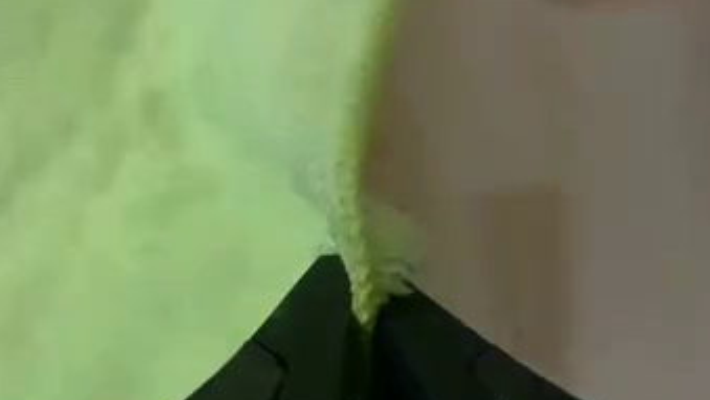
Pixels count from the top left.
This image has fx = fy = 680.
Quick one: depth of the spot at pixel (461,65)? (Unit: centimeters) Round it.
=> The spot at pixel (461,65) sits about 27 centimeters away.
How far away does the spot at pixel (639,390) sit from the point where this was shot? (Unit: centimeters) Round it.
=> 24 centimeters from the camera.
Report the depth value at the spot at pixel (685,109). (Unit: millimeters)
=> I'd estimate 262 millimeters.
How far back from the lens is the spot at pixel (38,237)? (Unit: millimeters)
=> Roughly 249 millimeters.
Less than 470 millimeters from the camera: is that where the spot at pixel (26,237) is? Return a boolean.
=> true
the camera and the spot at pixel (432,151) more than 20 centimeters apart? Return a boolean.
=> true
